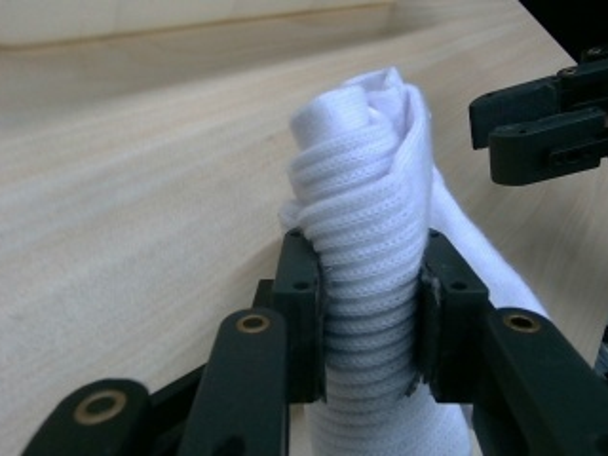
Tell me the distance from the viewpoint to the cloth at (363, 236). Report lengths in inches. The depth is 3.3 in.
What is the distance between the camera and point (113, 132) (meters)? I'd say 0.153 m.
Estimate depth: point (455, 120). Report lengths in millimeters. The depth is 262 mm.
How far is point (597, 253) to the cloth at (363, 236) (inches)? Best guess: 10.3 in.
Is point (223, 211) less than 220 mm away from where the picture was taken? Yes.
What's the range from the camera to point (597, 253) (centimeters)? I'd estimate 26.5 cm.
